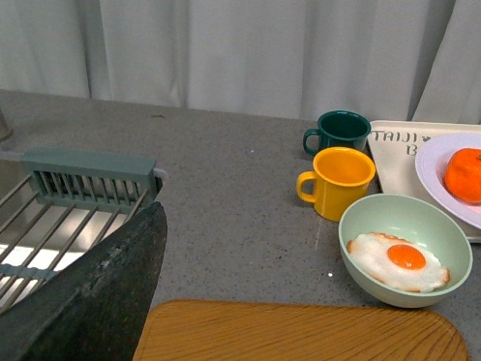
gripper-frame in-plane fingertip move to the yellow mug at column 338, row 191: Right 5 cm and down 21 cm.
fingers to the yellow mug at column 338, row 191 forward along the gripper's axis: 29 cm.
